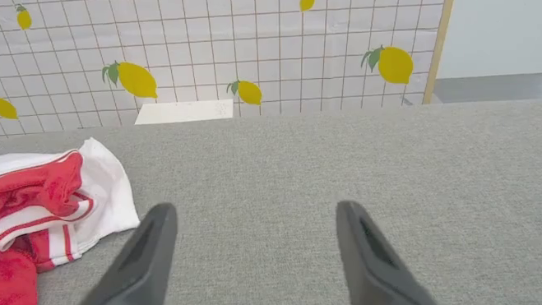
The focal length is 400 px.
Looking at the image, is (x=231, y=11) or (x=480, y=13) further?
(x=480, y=13)

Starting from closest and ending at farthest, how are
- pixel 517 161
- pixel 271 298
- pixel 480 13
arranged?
pixel 271 298
pixel 517 161
pixel 480 13

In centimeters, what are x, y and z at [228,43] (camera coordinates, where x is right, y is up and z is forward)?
(-9.4, 23.9, 89.3)

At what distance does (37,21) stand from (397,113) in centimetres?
77.2

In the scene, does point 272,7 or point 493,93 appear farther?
point 493,93

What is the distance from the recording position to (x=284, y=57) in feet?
3.019

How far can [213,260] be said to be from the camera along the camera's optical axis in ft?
0.861

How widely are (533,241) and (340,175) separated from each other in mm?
140

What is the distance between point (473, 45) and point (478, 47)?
0.56 inches

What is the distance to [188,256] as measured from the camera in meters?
0.267

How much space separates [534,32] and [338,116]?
971 millimetres

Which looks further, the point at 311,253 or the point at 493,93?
the point at 493,93

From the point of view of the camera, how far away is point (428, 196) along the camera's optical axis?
0.314m

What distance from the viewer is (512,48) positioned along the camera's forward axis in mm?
1153

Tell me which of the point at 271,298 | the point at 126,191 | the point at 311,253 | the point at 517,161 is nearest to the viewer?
the point at 271,298

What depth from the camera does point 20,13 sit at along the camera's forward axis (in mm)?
818

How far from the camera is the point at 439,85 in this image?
3.931 feet

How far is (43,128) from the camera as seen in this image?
976mm

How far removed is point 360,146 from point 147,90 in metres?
0.684

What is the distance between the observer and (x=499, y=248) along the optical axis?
26.7cm

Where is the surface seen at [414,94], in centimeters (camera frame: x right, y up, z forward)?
(33.9, 13.7, 99.7)

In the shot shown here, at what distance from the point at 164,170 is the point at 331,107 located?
0.695 meters

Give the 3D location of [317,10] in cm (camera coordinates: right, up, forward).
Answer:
(9.4, 29.6, 86.9)
